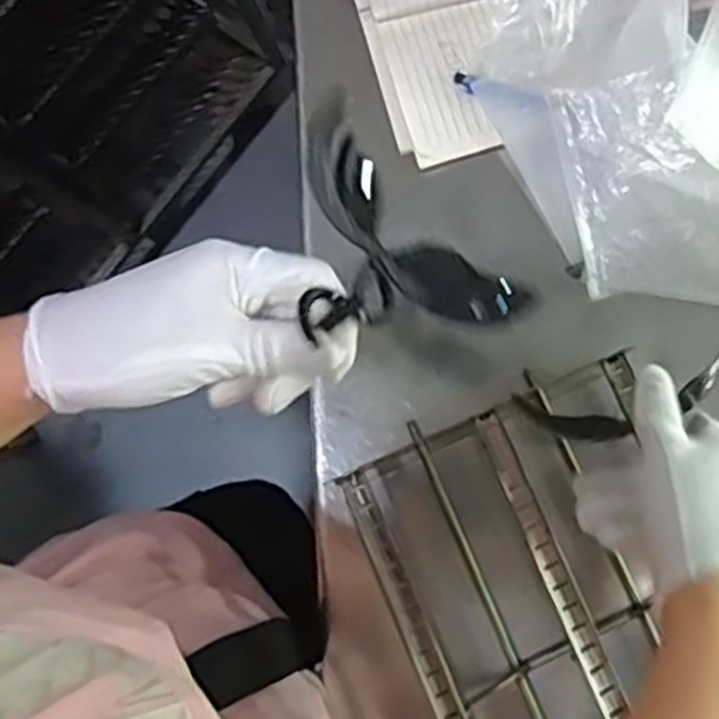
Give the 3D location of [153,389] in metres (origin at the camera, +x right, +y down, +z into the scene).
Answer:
(-0.081, 0.009, 0.368)

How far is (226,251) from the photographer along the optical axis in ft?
1.21

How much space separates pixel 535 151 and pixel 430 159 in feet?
0.24

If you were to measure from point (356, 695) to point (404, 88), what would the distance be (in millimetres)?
418

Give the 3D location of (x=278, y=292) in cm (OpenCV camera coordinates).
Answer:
(-3.3, -3.1, 37.4)

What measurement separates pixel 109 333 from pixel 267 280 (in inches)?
2.56

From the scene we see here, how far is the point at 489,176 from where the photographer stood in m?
0.62

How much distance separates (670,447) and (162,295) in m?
0.25

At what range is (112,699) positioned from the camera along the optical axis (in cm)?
32.8

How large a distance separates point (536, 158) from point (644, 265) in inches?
4.21

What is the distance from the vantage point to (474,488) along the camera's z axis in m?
0.57

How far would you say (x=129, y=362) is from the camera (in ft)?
1.18

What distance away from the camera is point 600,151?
0.55m

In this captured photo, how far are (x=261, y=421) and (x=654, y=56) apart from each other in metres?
1.02

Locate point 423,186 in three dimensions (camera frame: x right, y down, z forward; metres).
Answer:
(0.050, -0.134, 0.634)

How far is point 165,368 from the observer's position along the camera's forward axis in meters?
0.36

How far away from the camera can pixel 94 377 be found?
0.36 metres

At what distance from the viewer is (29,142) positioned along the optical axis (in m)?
1.13
